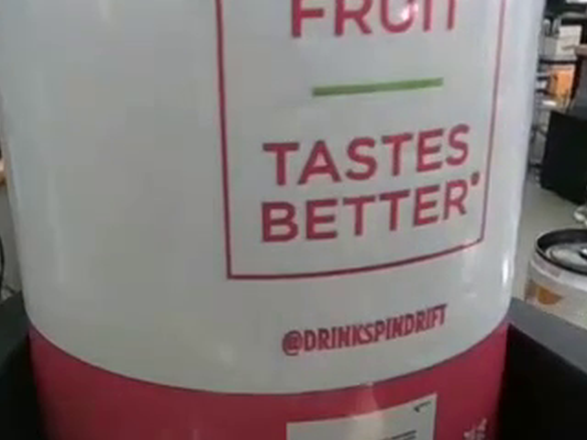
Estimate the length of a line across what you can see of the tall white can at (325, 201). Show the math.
Actual size: about 5.7 cm
Endpoints: (15, 201), (520, 201)
Size in the image = 520 - 15 = 505 px
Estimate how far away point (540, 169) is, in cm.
356.4
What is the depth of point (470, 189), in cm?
6.2
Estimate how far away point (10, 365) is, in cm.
7.1
